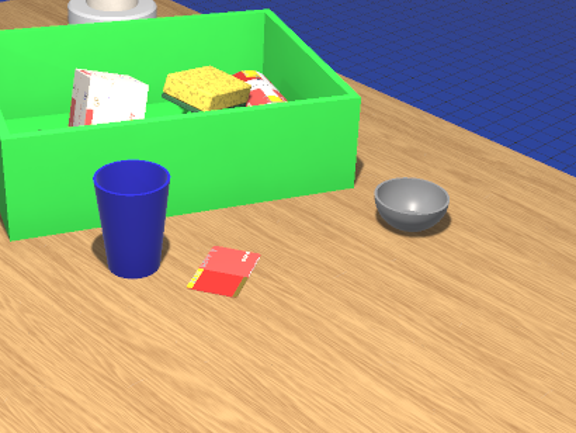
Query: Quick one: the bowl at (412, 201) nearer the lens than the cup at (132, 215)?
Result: nope
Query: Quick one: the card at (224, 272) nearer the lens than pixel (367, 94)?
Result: yep
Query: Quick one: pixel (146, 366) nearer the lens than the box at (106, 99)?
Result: yep
